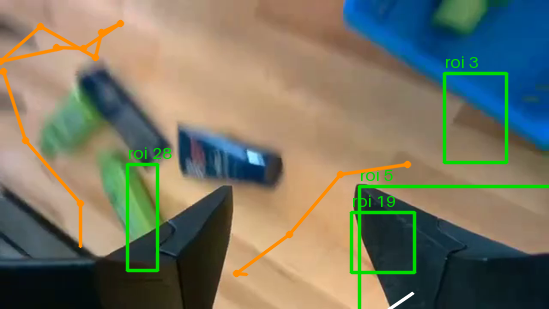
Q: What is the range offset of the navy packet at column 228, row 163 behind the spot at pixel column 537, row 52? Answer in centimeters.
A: The navy packet at column 228, row 163 sits deeper in the scene than the spot at pixel column 537, row 52, by 7.4 cm.
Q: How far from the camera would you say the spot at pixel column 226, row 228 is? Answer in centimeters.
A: The estimated depth of the spot at pixel column 226, row 228 from the camera is 9.4 cm.
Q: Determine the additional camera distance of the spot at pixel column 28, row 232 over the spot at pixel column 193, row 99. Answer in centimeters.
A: From the camera, the spot at pixel column 28, row 232 is more distant than the spot at pixel column 193, row 99 by 13.2 cm.
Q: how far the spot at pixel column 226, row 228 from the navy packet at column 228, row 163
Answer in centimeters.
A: A straight line from the spot at pixel column 226, row 228 to the navy packet at column 228, row 163 would be 13.6 cm long.
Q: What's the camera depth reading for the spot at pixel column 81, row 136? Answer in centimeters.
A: Looking through the camera, the spot at pixel column 81, row 136 is about 28.3 cm away.
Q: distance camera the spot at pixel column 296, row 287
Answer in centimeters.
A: The spot at pixel column 296, row 287 is at a depth of 24.7 cm.
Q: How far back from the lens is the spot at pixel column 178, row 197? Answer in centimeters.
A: The spot at pixel column 178, row 197 is at a depth of 27.8 cm.
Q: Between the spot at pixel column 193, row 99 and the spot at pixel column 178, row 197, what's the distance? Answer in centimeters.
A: The estimated distance from the spot at pixel column 178, row 197 to the spot at pixel column 193, row 99 is 10.0 cm.
